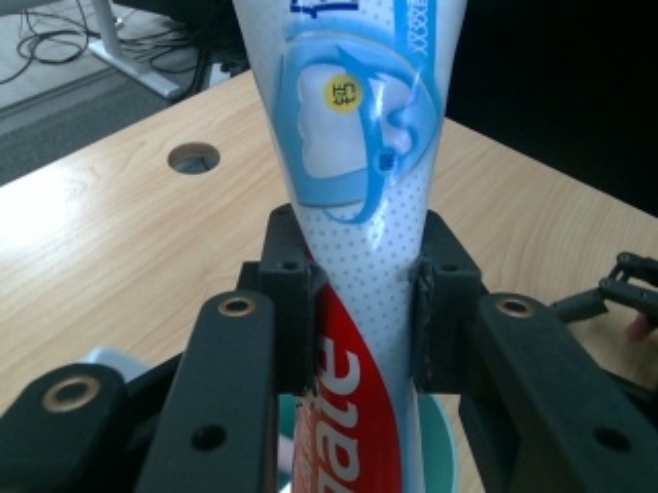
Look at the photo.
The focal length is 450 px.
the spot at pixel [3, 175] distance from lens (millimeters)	1192
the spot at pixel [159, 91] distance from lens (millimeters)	1506
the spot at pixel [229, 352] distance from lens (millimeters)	64
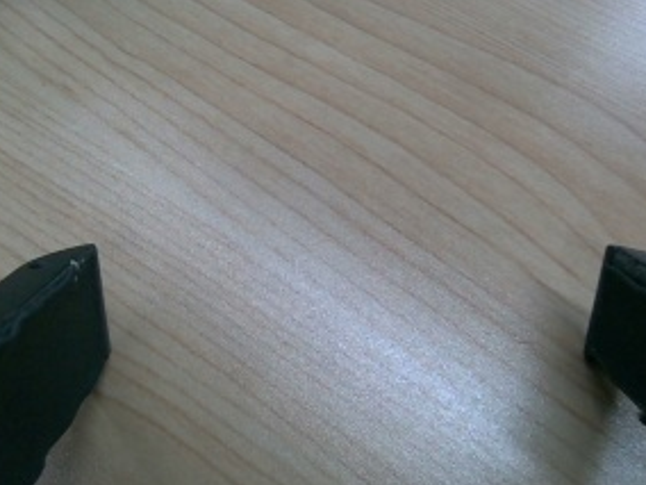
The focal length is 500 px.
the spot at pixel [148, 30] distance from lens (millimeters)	133
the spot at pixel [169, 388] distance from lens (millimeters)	93
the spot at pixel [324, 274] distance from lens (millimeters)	104
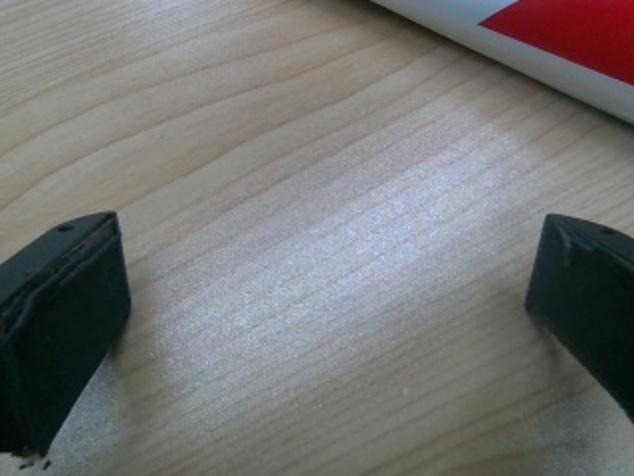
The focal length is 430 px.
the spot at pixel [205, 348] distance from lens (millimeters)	95
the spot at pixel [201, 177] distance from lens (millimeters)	111
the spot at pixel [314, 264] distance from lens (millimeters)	104
